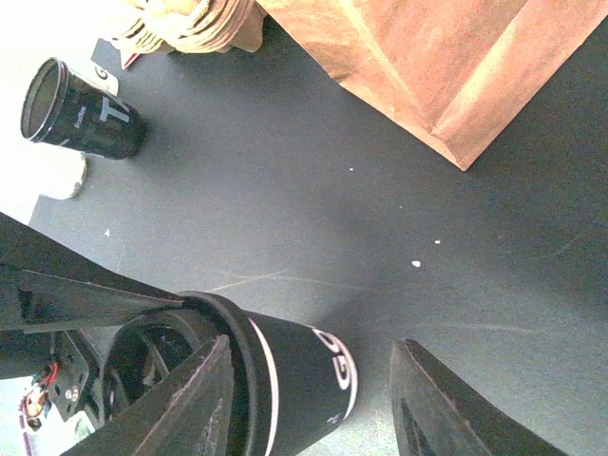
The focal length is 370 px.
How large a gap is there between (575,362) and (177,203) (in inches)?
12.96

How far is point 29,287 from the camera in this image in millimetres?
125

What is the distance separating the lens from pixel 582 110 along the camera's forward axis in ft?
0.60

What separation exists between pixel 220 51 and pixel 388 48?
30.3 centimetres

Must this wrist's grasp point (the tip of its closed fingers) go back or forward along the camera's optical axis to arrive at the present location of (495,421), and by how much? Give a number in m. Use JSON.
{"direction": "back", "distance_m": 0.038}

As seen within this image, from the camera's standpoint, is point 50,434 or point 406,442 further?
point 50,434

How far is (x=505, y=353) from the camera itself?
0.18 metres

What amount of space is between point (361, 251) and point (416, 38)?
0.14 m

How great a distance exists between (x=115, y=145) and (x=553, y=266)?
0.41 m

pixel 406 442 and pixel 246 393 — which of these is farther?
pixel 246 393

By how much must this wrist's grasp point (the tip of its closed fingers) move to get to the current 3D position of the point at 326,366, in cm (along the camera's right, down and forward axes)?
(1.0, 3.6, 9.1)

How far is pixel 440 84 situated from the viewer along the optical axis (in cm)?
14.6

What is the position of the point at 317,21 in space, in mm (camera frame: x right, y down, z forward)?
(9, -105, 187)

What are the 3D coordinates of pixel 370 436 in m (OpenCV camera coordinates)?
(0.040, 0.120, 0.214)

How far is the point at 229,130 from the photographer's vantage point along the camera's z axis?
34.3 centimetres

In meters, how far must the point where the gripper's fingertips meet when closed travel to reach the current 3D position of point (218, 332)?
0.06

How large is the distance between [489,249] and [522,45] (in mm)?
99

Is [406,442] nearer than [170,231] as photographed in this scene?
Yes

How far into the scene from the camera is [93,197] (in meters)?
0.48

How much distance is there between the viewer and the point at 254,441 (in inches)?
4.98

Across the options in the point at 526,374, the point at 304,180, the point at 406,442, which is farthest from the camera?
the point at 304,180

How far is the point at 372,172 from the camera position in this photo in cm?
24.7

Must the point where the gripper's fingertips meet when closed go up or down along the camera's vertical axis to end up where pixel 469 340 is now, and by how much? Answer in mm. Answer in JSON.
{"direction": "down", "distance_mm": 25}

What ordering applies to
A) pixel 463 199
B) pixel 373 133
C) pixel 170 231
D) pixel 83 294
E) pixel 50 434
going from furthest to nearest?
pixel 50 434 → pixel 170 231 → pixel 373 133 → pixel 463 199 → pixel 83 294

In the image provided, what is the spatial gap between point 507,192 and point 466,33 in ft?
0.31

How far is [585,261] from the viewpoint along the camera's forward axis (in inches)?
6.76

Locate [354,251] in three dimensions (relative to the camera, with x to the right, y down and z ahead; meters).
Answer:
(0.036, 0.014, 0.243)
